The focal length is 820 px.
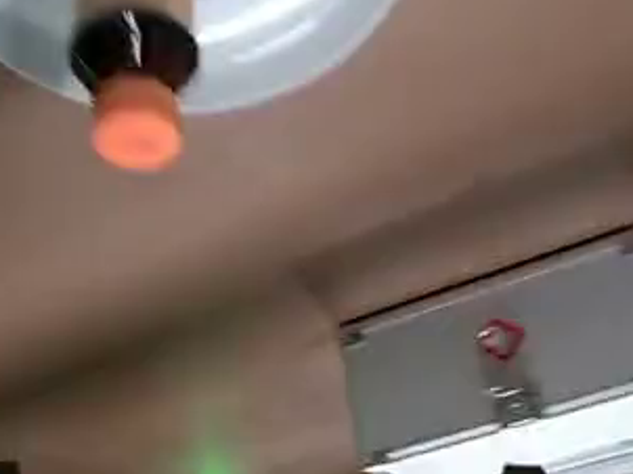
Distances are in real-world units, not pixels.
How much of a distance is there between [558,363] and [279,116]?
0.279 metres

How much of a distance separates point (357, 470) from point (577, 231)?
1.876 ft

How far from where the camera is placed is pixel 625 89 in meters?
0.450

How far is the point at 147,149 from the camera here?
0.877ft

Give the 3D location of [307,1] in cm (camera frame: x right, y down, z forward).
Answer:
(-0.4, -10.3, 35.1)

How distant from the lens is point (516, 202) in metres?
0.537

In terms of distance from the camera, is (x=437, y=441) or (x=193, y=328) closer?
(x=437, y=441)

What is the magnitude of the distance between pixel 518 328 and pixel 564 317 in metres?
0.033

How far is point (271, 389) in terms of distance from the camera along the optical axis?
756 mm

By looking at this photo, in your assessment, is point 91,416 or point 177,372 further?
point 91,416

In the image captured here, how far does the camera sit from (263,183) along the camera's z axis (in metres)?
0.473

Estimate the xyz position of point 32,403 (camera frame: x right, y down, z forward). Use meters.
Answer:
(-0.243, 0.142, 0.697)

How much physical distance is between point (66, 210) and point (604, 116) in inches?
12.44

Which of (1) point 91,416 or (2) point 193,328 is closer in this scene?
(2) point 193,328

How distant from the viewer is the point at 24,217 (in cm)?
46.4

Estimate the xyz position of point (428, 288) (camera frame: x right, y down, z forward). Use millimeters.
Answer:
(85, 39, 624)

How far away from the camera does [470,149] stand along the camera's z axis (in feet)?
1.570

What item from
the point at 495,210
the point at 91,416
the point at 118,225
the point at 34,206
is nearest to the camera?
the point at 34,206

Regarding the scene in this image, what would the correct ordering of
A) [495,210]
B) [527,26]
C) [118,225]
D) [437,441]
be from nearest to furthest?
1. [527,26]
2. [118,225]
3. [495,210]
4. [437,441]

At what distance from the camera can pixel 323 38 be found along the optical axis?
0.362 meters

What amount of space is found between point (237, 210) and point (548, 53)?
20.0cm

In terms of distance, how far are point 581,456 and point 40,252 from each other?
46.1cm

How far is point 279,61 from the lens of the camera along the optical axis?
0.371 metres
